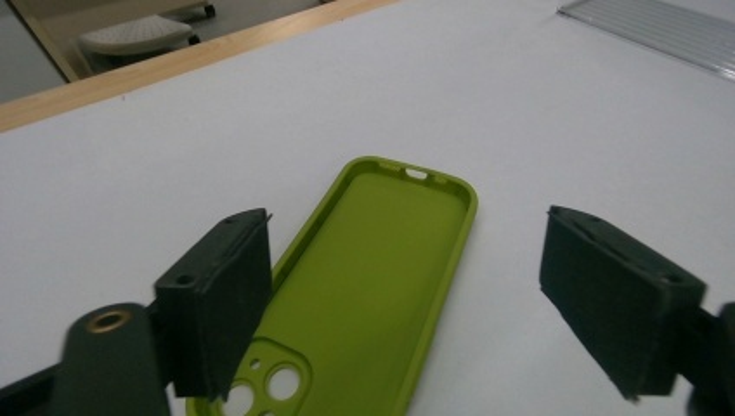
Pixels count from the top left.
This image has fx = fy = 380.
<question>Which object has the greater depth, the spot at (675, 290) or the green phone case at pixel (373, 286)?
Options: the spot at (675, 290) | the green phone case at pixel (373, 286)</question>
<answer>the green phone case at pixel (373, 286)</answer>
<question>I want the one farther from the camera, the spot at (39, 18) or the spot at (115, 165).
Options: the spot at (39, 18) | the spot at (115, 165)</question>
<answer>the spot at (39, 18)</answer>
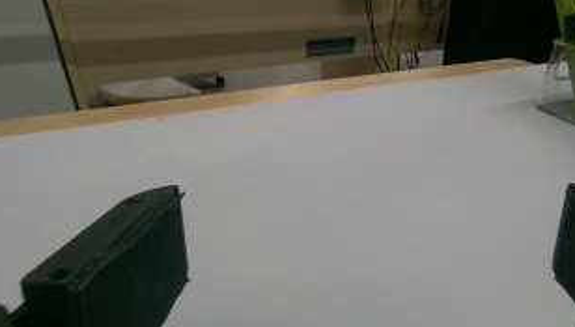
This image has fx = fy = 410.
<question>Which object has the greater depth, the spot at (435, 86) or the spot at (482, 15)?
Options: the spot at (482, 15) | the spot at (435, 86)</question>
<answer>the spot at (482, 15)</answer>
<question>I want the one farther from the camera, the spot at (6, 111) or the spot at (392, 131).
Options: the spot at (6, 111) | the spot at (392, 131)</question>
<answer>the spot at (6, 111)</answer>
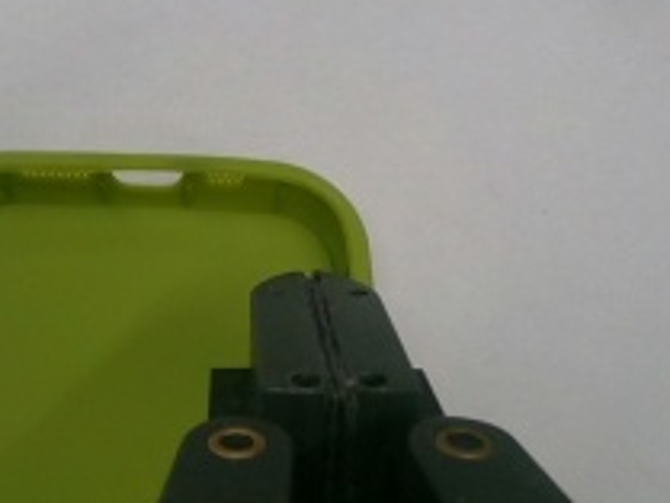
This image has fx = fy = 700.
<question>Which object has the greater depth, the spot at (482, 164) or the lime-green phone case at pixel (40, 389)?
Options: the lime-green phone case at pixel (40, 389) | the spot at (482, 164)</question>
<answer>the spot at (482, 164)</answer>
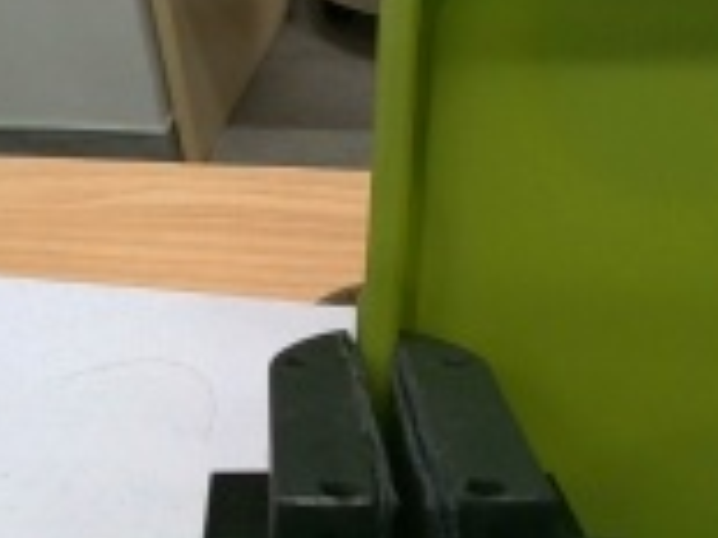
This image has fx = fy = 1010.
<question>Which object has the greater depth, the spot at (289, 95) or the spot at (62, 507)?
Options: the spot at (289, 95) | the spot at (62, 507)</question>
<answer>the spot at (289, 95)</answer>
